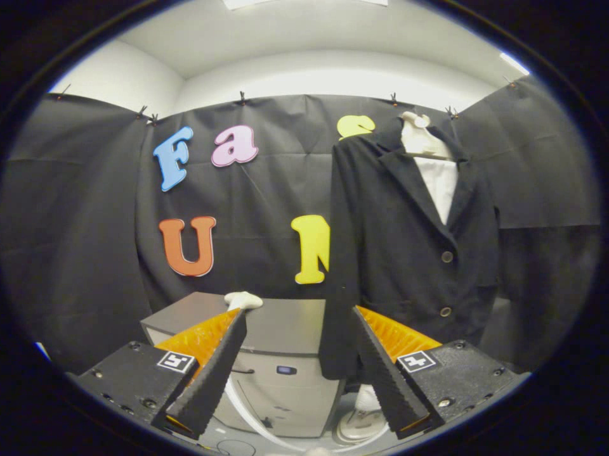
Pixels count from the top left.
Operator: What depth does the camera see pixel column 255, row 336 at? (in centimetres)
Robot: ~38.3 cm
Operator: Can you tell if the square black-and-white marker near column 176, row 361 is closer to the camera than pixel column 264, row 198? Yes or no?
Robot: yes
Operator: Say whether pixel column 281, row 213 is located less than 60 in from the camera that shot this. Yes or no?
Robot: yes
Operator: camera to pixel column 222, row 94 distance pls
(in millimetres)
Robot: ~780 mm
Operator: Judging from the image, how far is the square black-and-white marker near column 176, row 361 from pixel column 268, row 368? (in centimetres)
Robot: ~37.9 cm
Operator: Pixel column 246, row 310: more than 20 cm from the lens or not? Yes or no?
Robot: yes
